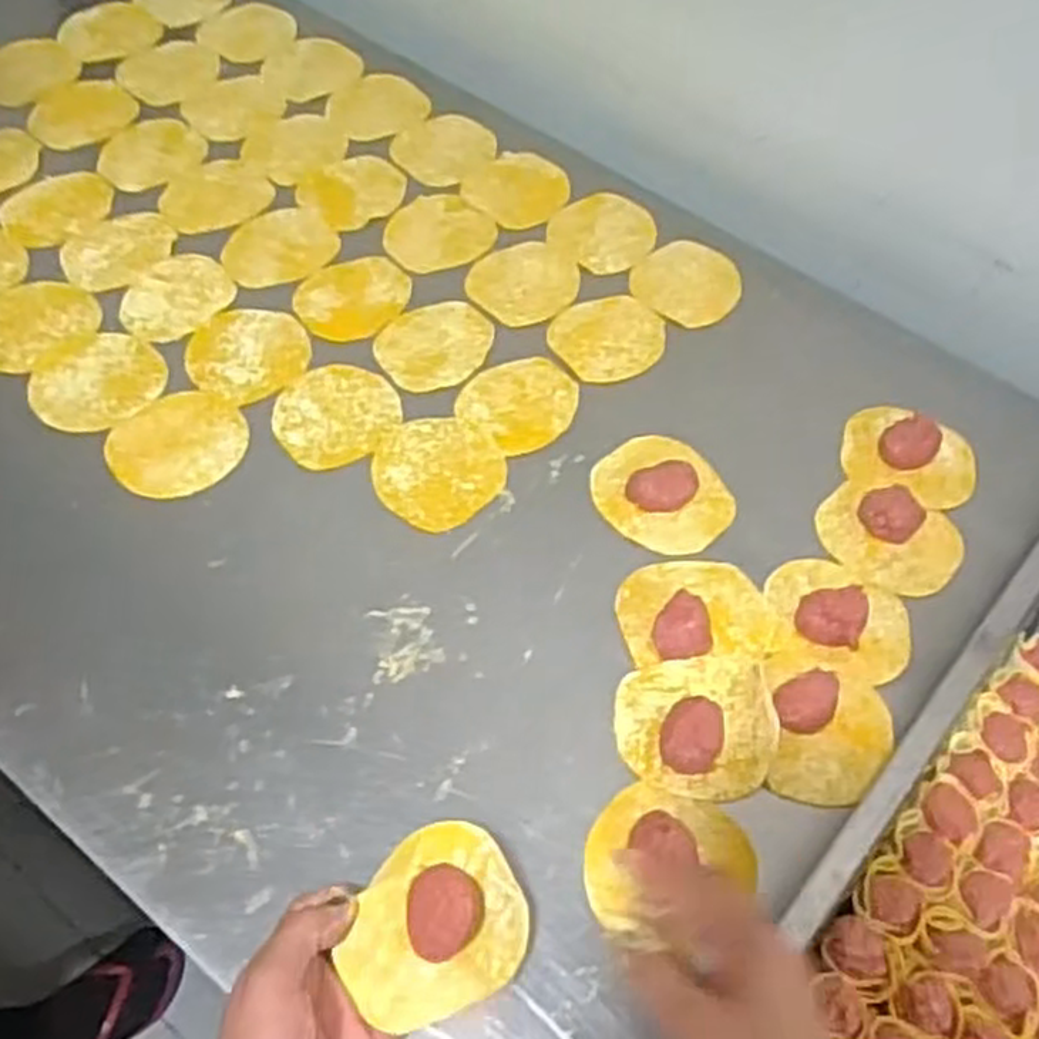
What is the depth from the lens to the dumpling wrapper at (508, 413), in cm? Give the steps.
Opposite edges: (481, 371), (563, 434)
Real span across the line of sight ≈ 6.8 cm
Span in the image = √((563 − 481)² + (434 − 371)²) = 103 px
Focal length ≈ 1020 px
Depth = focal length × real span / span in the image = 1020 × 6.8 / 103 = 67.3 cm
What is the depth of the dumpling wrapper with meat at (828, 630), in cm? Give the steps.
Opposite edges: (763, 595), (912, 644)
Real span across the line of sight ≈ 8.9 cm
Span in the image = √((912 − 763)² + (644 − 595)²) = 157 px
Depth = focal length × real span / span in the image = 1020 × 8.9 / 157 = 57.8 cm
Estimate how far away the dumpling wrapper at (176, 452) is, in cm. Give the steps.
Opposite edges: (103, 446), (248, 445)
Real span across the line of sight ≈ 9.0 cm
Span in the image = √((248 − 103)² + (446 − 445)²) = 145 px
Depth = focal length × real span / span in the image = 1020 × 9.0 / 145 = 63.3 cm
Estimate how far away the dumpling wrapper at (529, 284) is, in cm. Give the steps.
Opposite edges: (464, 284), (580, 284)
Real span across the line of sight ≈ 8.4 cm
Span in the image = 580 − 464 = 116 px
Depth = focal length × real span / span in the image = 1020 × 8.4 / 116 = 73.9 cm
